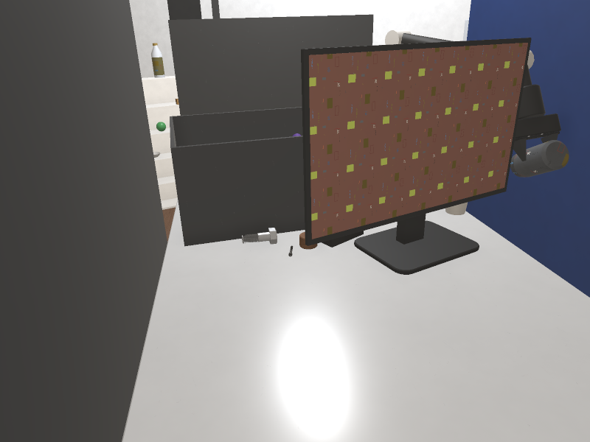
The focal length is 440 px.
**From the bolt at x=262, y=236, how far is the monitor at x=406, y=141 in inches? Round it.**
Roughly 14 in.

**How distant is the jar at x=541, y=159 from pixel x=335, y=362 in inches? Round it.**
Roughly 27 in.

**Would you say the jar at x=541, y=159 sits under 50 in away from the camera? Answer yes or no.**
Yes.

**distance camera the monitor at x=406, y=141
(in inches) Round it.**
Roughly 32 in.

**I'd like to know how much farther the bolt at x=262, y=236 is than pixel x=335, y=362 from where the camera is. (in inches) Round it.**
Roughly 14 in.

